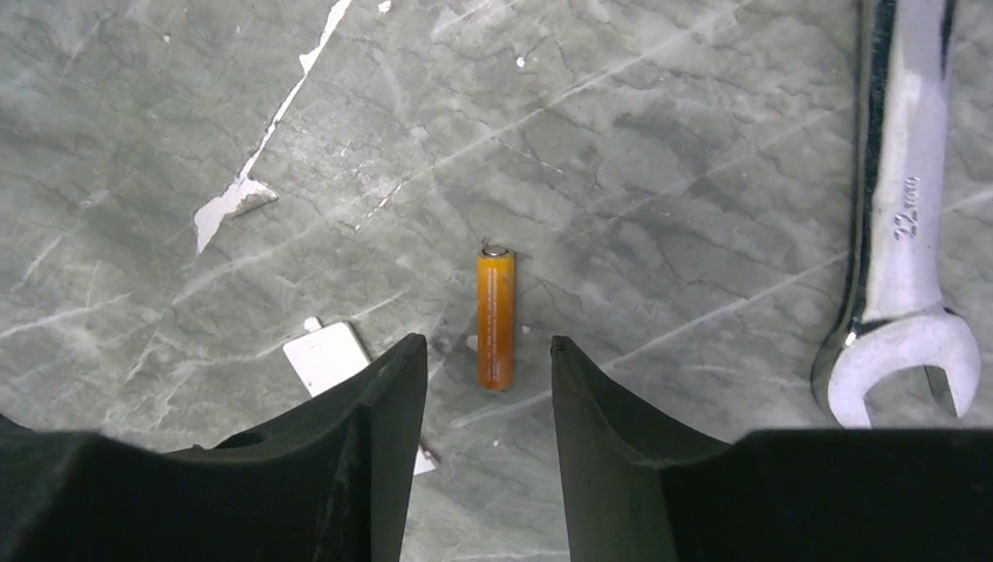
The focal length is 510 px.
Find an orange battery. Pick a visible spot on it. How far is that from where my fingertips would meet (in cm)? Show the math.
Where the fingertips would meet: pixel (485, 342), depth ≈ 14.9 cm
Orange battery: pixel (494, 262), depth ≈ 14.3 cm
Ahead = object depth - fingertip depth = 14.3 - 14.9 = -0.6 cm
Right of the fingertips ≈ 0.3 cm
Down from the fingertips ≈ -2.3 cm
Distance = sqrt(ahead^2 + right^2 + down^2) = sqrt((-0.6)^2 + 0.3^2 + (-2.3)^2) = 2.4 cm
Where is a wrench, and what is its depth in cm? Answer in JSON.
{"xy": [898, 333], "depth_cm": 14.0}
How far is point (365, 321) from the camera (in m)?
0.158
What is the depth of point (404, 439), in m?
0.114
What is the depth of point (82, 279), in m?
0.158
